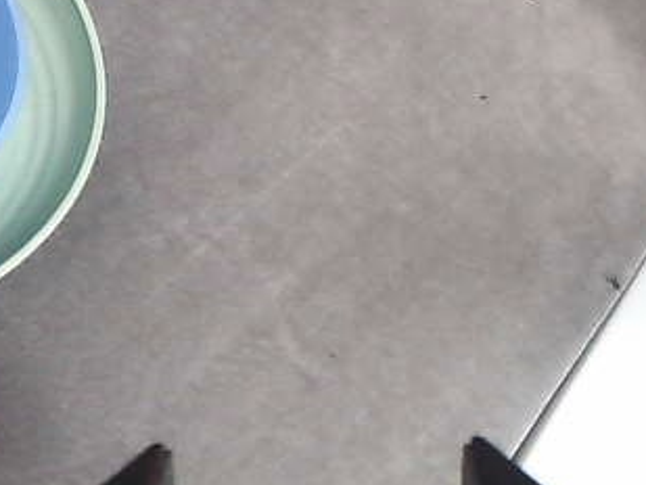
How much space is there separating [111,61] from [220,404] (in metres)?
0.145

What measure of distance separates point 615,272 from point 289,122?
0.168m

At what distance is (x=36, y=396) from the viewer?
12.42 inches

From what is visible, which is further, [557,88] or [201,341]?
[557,88]

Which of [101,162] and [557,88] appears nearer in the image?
[101,162]

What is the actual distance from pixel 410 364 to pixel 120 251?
12.2 cm

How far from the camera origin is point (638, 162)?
1.570 ft

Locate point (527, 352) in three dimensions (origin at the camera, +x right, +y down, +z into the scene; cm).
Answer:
(8.7, 4.7, 40.2)

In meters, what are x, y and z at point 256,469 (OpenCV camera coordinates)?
(-0.024, 0.080, 0.334)

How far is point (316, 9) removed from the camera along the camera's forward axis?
43.3 centimetres

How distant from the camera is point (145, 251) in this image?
1.156 feet

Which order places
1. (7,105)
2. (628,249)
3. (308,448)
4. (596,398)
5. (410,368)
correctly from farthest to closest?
1. (628,249)
2. (596,398)
3. (410,368)
4. (308,448)
5. (7,105)

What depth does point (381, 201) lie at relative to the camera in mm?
404

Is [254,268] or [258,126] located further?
[258,126]

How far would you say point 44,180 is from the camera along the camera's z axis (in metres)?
0.320

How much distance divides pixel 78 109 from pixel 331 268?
4.55 inches

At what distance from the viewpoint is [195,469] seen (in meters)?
0.326

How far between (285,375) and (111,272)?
0.243 feet

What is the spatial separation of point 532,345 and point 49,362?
200mm

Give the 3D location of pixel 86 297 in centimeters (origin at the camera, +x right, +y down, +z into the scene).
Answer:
(-8.4, 2.0, 33.7)

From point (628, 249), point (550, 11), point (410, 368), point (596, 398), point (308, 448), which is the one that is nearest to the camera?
point (308, 448)

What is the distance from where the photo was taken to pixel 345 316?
1.228ft

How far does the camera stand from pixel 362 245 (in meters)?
0.391
